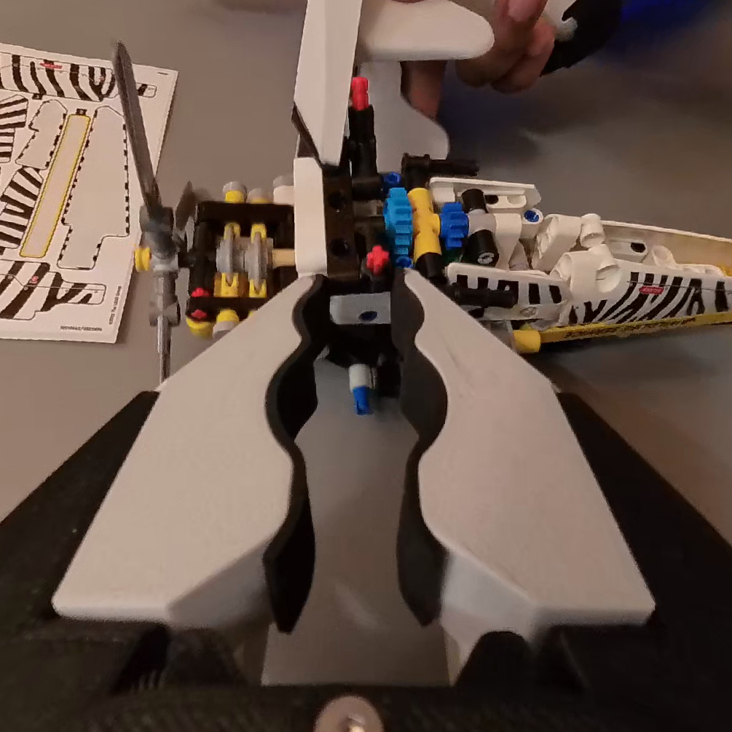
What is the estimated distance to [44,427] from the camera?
174 mm

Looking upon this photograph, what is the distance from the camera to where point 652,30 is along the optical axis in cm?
36.0

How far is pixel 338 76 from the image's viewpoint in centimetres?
16.0

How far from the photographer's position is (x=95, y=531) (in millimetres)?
73

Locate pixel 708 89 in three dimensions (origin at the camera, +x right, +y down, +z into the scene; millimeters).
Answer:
(201, -165, 340)

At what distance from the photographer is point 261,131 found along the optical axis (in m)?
0.251

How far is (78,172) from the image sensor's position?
22.0 centimetres

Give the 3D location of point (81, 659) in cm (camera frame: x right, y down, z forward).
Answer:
(-2.9, 2.9, 6.0)

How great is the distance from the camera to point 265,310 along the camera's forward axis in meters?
0.115

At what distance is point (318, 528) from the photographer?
177 mm

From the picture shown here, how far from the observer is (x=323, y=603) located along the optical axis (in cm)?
16.8
